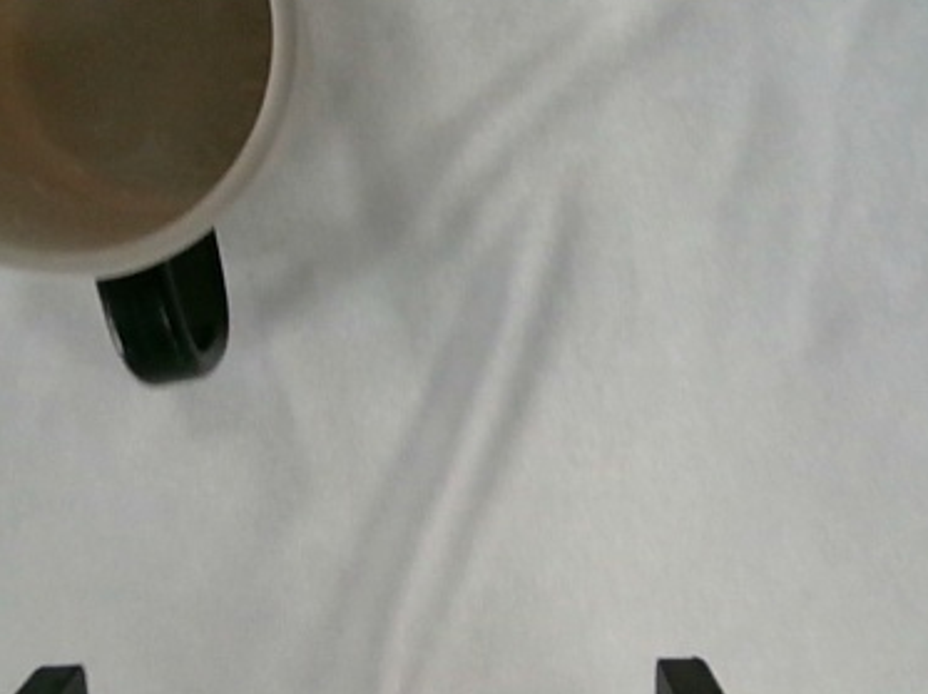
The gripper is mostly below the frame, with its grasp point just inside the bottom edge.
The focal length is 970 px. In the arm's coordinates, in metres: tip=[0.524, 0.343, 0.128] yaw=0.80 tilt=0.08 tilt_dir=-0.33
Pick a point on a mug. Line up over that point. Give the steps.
Mug: pixel (48, 13)
Where the gripper would land: (383, 447)
Gap right in the picture ≈ -0.087 m
Gap up in the picture ≈ 0.124 m
Picture right, in the arm's axes = (cos(yaw), sin(yaw)) = (cos(0.80), sin(0.80)) = (0.697, 0.717)
Picture up, in the arm's axes = (-sin(yaw), cos(yaw)) = (-0.717, 0.697)
Move = gap right × picture right + gap up × picture up = -0.087 × (0.697, 0.717) + 0.124 × (-0.717, 0.697) = (-0.150, 0.024) m
New position = tip + move = (0.524, 0.343) + (-0.150, 0.024) = (0.374, 0.367) m
Distance to move = √((-0.150)² + 0.024²) = 0.152 m
Already lined up (within 0.02 m)? 0.152 ≥ 0.02, so no
